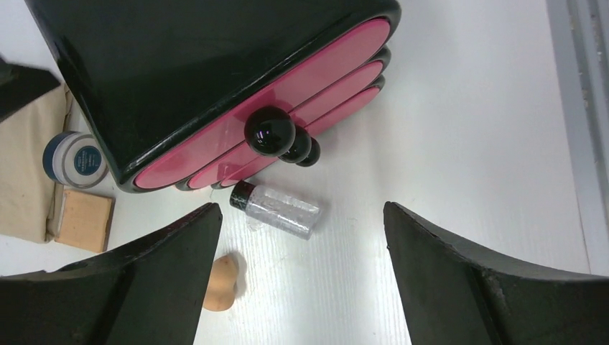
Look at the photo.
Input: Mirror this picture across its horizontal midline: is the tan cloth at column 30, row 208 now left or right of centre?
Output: Left
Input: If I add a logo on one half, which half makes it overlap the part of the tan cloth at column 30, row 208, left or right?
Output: Left
